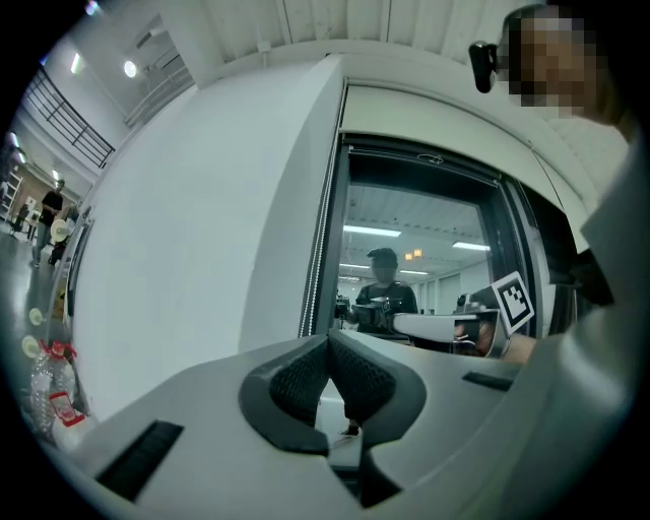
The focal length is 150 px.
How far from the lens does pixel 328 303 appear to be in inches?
15.51

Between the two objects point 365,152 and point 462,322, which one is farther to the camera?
point 365,152

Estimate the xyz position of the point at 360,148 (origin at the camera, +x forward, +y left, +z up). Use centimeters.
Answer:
(54.1, -14.4, 45.1)

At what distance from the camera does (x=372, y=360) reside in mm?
66

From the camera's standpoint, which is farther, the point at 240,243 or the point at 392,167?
the point at 392,167

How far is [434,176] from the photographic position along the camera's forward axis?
0.56 metres

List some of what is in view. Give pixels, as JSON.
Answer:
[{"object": "beaded chain", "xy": [317, 254]}]

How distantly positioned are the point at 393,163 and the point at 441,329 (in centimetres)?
65.1

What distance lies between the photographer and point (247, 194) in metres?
0.18

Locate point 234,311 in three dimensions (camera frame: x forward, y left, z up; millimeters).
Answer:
(152, 101, -59)

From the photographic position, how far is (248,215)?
0.18 meters

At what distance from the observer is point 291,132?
21.9 centimetres

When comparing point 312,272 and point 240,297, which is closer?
point 240,297

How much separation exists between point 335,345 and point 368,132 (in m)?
0.68

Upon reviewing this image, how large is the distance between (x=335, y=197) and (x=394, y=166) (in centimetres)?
33.7

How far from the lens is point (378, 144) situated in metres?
0.52

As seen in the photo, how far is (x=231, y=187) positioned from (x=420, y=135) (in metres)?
0.70

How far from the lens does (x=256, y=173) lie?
193mm
